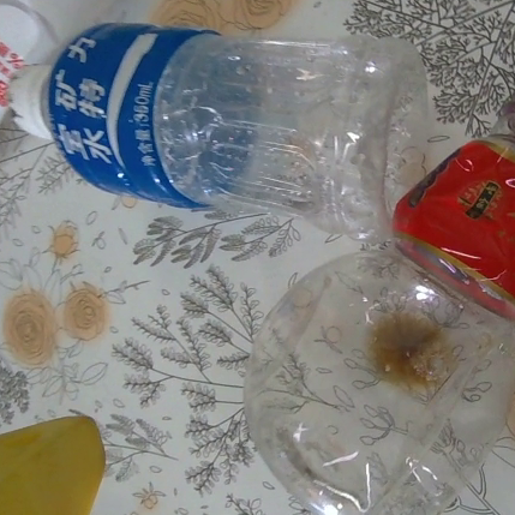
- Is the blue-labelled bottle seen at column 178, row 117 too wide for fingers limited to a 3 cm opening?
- Yes.
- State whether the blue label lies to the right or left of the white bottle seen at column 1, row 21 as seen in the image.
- Right.
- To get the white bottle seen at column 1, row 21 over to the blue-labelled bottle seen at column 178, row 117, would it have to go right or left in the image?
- Right.
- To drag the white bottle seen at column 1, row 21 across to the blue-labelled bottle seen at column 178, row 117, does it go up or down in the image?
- Down.
